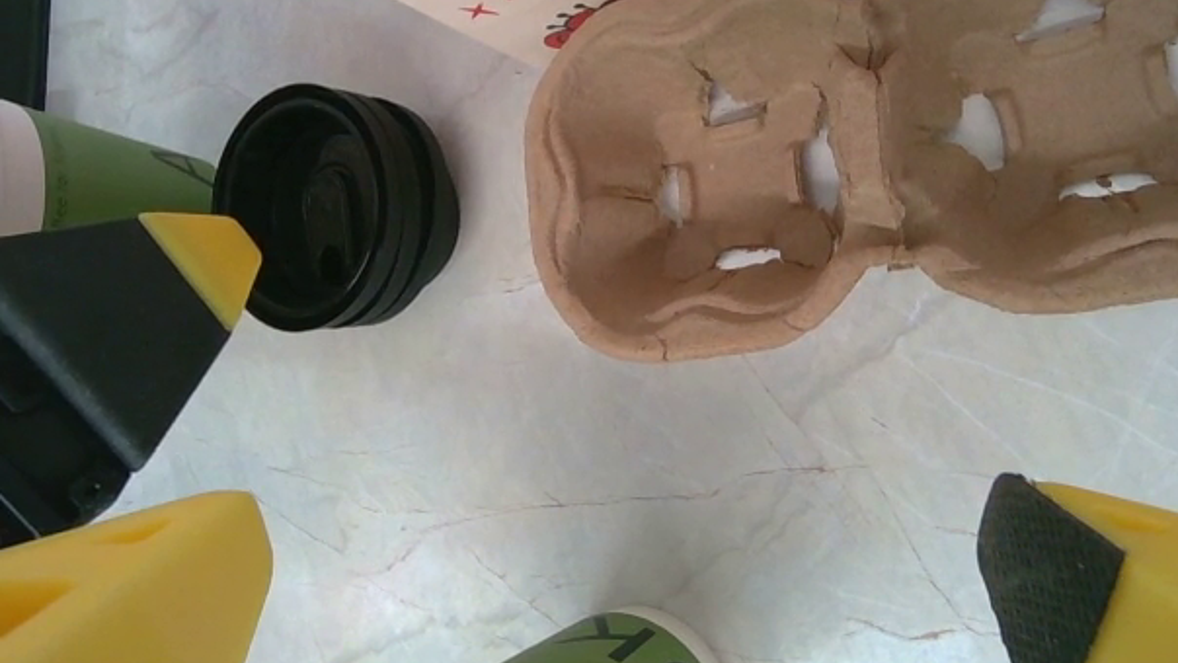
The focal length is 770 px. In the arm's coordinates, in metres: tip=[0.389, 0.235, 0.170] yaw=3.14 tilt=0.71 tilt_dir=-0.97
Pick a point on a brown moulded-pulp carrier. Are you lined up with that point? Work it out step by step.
Brown moulded-pulp carrier: pixel (781, 158)
Where the gripper would land if it went straight down: (852, 399)
Gap right in the picture ≈ -0.017 m
Gap up in the picture ≈ 0.075 m
Picture right, in the arm's axes = (cos(yaw), sin(yaw)) = (cos(3.14), sin(3.14)) = (-1.000, 0.002)
Picture up, in the arm's axes = (-sin(yaw), cos(yaw)) = (-0.002, -1.000)
Move = gap right · picture right + gap up · picture up = -0.017 · (-1.000, 0.002) + 0.075 · (-0.002, -1.000) = (0.017, -0.075) m
New position = tip + move = (0.389, 0.235) + (0.017, -0.075) = (0.406, 0.160) m
Length of the move = √(0.017² + (-0.075)²) = 0.077 m
Lined up (within 0.02 m)? 0.077 ≥ 0.02, so no
